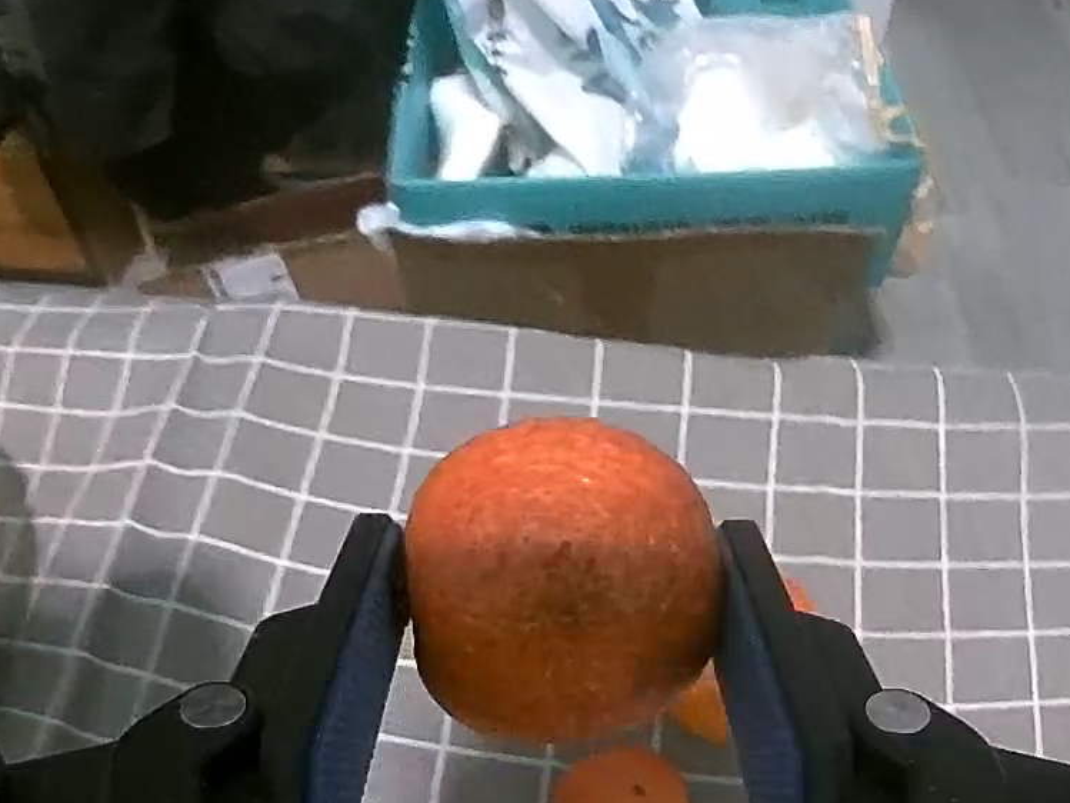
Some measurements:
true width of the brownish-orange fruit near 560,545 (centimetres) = 3.8
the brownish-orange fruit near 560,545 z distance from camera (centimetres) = 9.7
